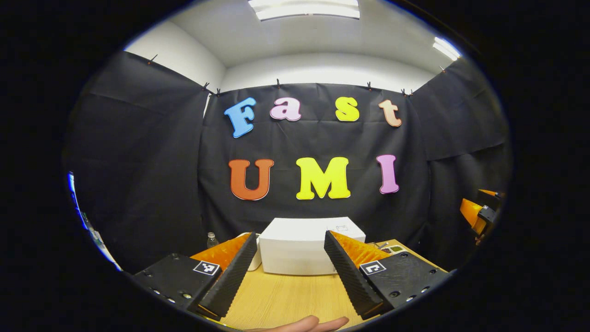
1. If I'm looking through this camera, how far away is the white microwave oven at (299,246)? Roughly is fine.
454 millimetres
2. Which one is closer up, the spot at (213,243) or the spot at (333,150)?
the spot at (213,243)
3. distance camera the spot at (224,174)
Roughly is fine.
888 millimetres
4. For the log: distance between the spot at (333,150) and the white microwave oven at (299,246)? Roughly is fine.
687 millimetres
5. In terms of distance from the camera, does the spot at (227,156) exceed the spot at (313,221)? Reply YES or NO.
YES
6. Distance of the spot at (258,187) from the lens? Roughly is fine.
880 millimetres
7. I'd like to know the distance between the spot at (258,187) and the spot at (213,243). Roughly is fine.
484 millimetres
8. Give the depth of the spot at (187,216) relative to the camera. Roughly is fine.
708 millimetres
